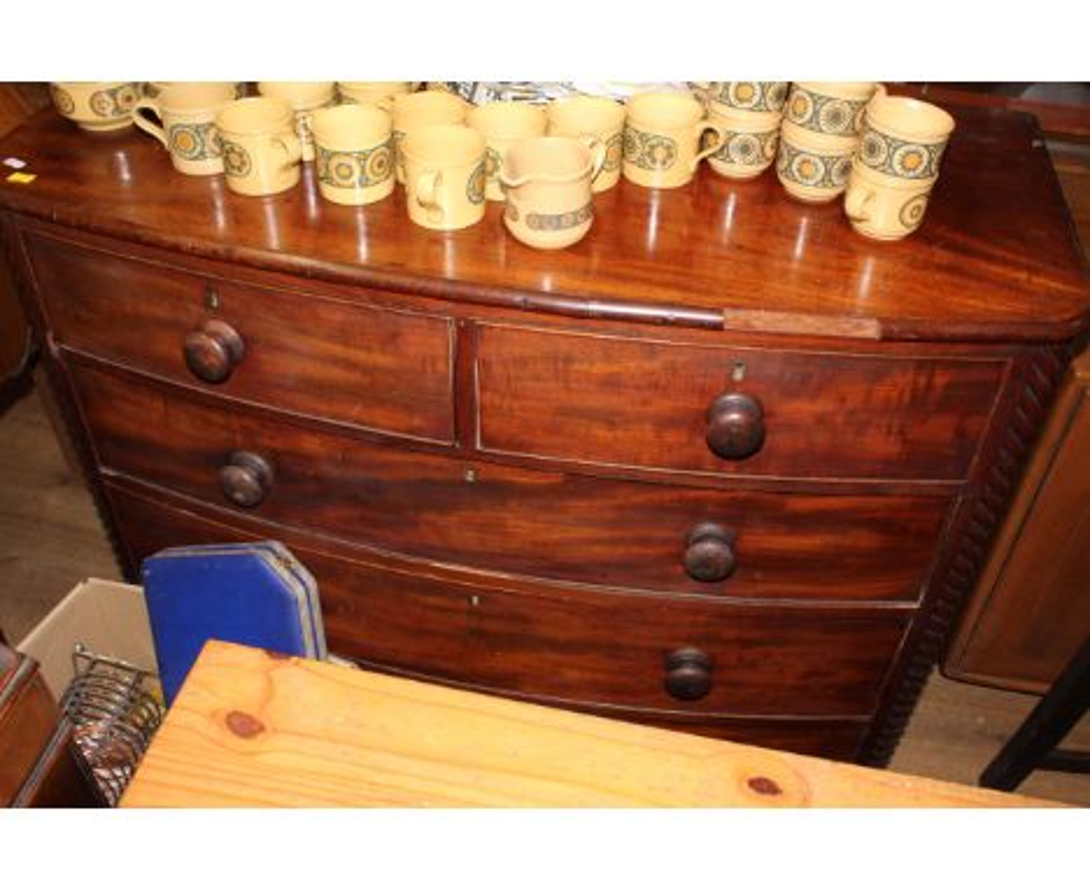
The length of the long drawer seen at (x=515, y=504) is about 0.87 metres.
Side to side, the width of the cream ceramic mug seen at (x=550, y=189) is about 0.10 metres.
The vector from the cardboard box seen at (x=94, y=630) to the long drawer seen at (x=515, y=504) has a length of 0.66 metres.
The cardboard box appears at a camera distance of 1.89 metres.
